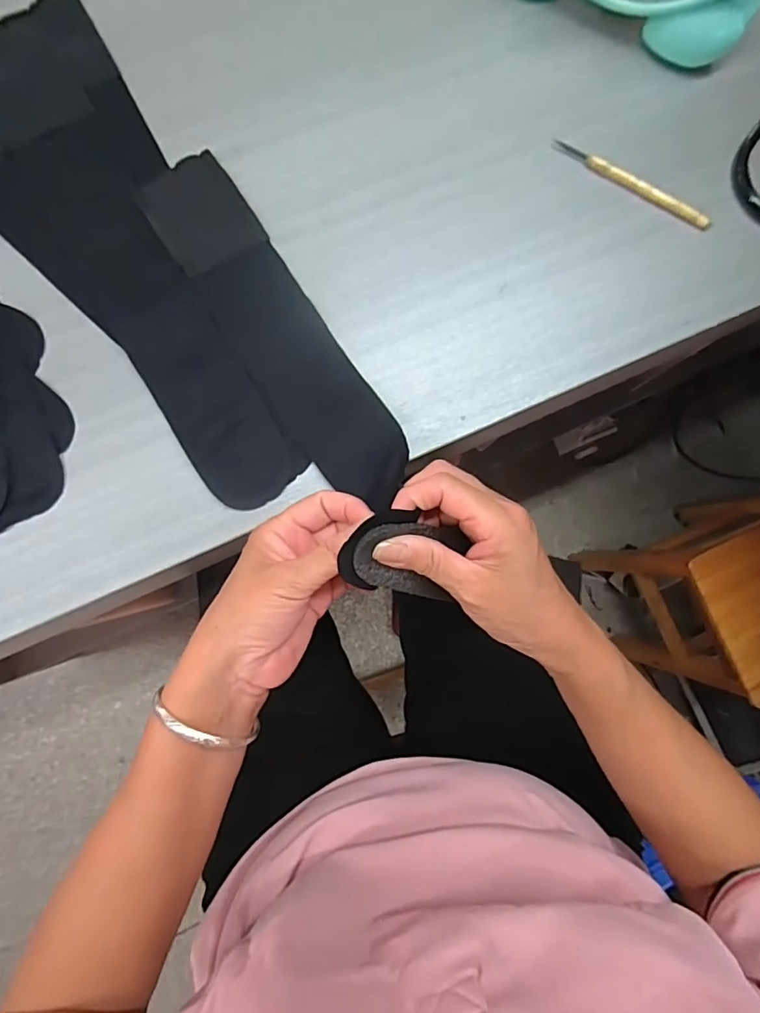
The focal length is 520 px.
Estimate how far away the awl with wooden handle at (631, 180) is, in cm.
43.1
